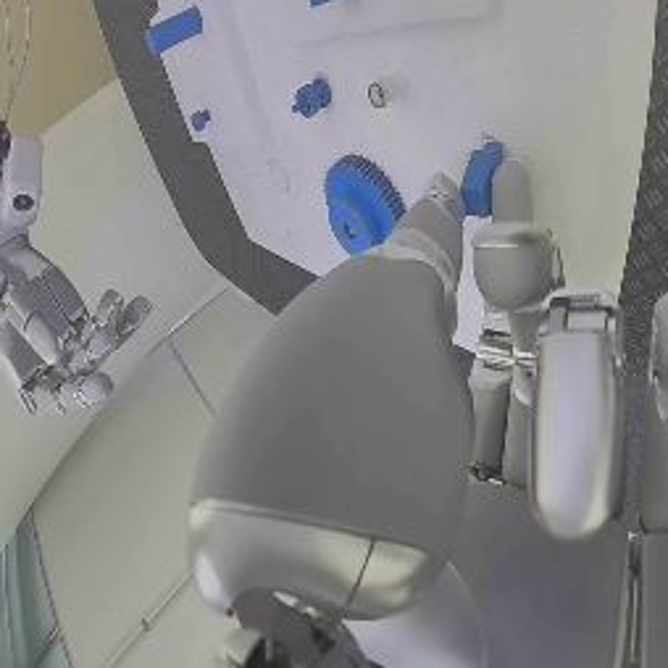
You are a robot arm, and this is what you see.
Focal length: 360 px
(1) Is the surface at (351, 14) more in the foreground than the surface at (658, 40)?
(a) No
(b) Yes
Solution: a
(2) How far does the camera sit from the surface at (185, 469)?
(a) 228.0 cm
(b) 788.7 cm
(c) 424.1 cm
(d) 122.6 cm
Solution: d
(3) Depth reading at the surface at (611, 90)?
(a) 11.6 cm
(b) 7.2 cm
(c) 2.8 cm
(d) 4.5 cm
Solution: b
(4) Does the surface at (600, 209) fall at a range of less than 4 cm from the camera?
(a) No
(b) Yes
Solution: a
